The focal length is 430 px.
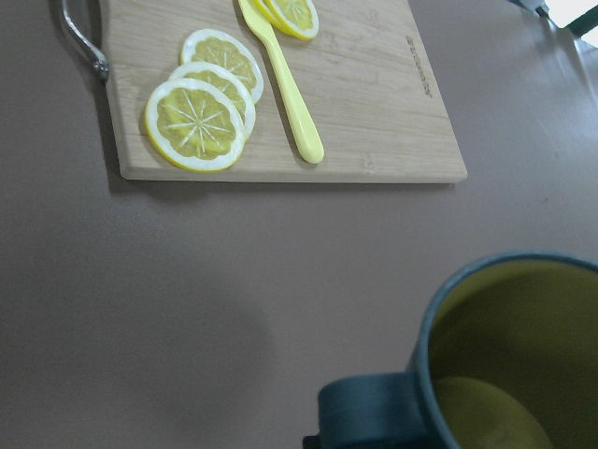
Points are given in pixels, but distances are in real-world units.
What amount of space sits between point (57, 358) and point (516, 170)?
1.706 feet

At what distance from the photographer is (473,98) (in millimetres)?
525

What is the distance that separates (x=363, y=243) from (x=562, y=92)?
1.975ft

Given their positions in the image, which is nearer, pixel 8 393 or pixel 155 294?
pixel 8 393

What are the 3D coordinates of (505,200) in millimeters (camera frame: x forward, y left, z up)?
(492, -233, 30)

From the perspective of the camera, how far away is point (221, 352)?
24.4 centimetres

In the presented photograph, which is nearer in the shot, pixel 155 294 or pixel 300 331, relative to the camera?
pixel 155 294

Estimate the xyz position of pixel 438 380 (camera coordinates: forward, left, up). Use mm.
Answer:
(175, -56, -61)

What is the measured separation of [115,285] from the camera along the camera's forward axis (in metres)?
0.223

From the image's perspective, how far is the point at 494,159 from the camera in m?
0.510

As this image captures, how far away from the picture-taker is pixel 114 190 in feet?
0.780

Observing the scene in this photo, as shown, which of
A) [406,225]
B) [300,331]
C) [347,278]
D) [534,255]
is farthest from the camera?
[406,225]

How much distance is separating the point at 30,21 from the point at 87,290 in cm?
15.5

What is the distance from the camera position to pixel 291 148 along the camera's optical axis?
0.301 m

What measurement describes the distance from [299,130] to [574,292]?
8.19 inches

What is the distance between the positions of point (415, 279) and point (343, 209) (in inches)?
3.44

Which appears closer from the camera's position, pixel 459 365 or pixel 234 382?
pixel 459 365

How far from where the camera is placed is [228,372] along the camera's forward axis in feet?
0.796

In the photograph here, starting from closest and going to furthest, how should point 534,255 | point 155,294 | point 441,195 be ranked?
point 534,255 → point 155,294 → point 441,195

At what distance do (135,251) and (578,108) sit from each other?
801 mm

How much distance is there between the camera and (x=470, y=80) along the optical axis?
536 mm

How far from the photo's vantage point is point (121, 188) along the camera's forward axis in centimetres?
24.0

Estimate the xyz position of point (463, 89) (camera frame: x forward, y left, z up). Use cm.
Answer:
(51.9, -19.6, 16.4)
